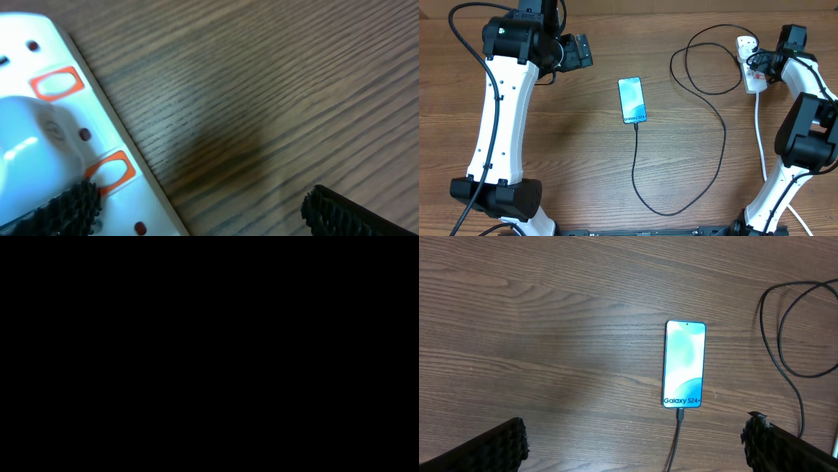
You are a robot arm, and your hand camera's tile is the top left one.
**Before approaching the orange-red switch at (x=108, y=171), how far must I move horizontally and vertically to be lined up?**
left by 2 in, up by 0 in

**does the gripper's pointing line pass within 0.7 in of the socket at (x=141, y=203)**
no

